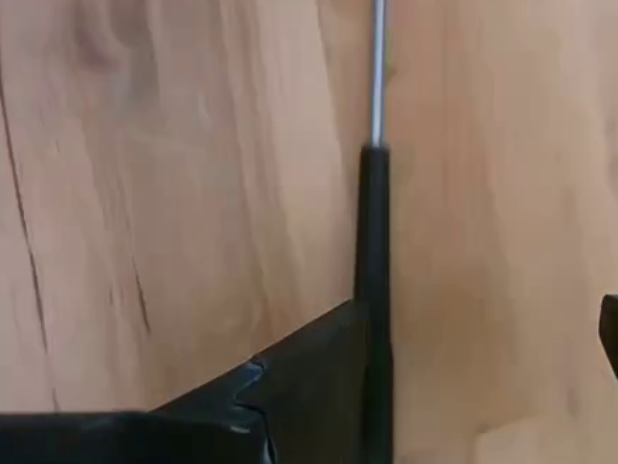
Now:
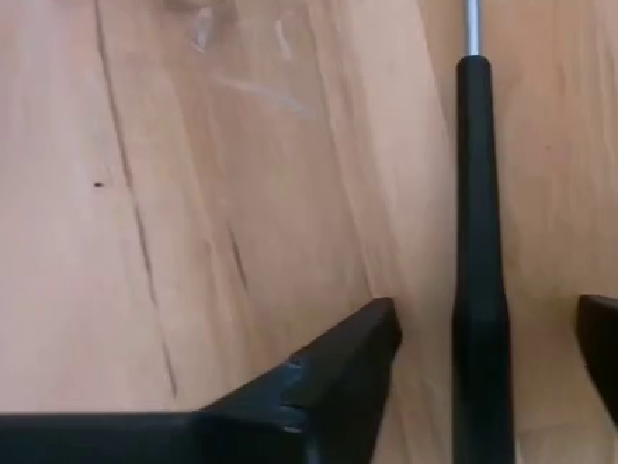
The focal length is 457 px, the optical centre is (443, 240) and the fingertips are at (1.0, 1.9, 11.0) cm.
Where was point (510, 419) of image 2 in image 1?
[391, 446]
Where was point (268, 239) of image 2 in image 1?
[176, 291]
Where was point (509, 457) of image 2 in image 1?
out of view
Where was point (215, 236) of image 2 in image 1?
[120, 286]
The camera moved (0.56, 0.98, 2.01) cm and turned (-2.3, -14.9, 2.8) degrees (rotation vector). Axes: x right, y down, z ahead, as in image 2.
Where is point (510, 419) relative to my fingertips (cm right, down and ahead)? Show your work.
In image 1: (391, 446)
Lens distortion: small
Corrected for the turn = (391, 446) rotated by (2.3, 14.9, -2.8) degrees = (520, 425)
Disparity in x = 520 − 510 = 10 px
Pixels from centre = 520 − 443 = 77 px
Depth = (focal length × move right − pixels from centre × move ahead) ÷ disparity = (457 × 0.56 − 77 × 2.01) ÷ 10 = (255.92 − 154.77) ÷ 10 = 101.15 ÷ 10 = 10.1 cm
Right of the camera = (x − centre x) × depth ÷ focal length = (510 − 443) × 10.1 ÷ 457 = 1.5 cm
Down from the camera = (y − centre y) × depth ÷ focal length = (419 − 240) × 10.1 ÷ 457 = 4.0 cm
Offset = (right, down, depth) − fingertips = (1.5, 4.0, 10.1) − (1.0, 1.9, 11.0) = (0.5, 2.1, -0.9) cm
Between the fingers? maybe
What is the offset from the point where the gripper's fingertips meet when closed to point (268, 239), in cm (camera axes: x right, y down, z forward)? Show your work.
In image 1: (176, 291)
Lens distortion: small
Corrected for the turn = (176, 291) rotated by (2.3, 14.9, -2.8) degrees = (320, 277)
Disparity in x = 320 − 268 = 52 px
Pixels from centre = 320 − 443 = -123 px
Depth = (focal length × move right − pixels from centre × move ahead) ÷ disparity = (457 × 0.56 − (-123) × 2.01) ÷ 52 = (255.92 − (-247.23)) ÷ 52 = 503.15 ÷ 52 = 9.7 cm
Right of the camera = (x − centre x) × depth ÷ focal length = (268 − 443) × 9.7 ÷ 457 = -3.7 cm
Down from the camera = (y − centre y) × depth ÷ focal length = (239 − 240) × 9.7 ÷ 457 = 0.0 cm
Offset = (right, down, depth) − fingertips = (-3.7, 0.0, 9.7) − (1.0, 1.9, 11.0) = (-4.7, -1.9, -1.3) cm
Between the fingers? no
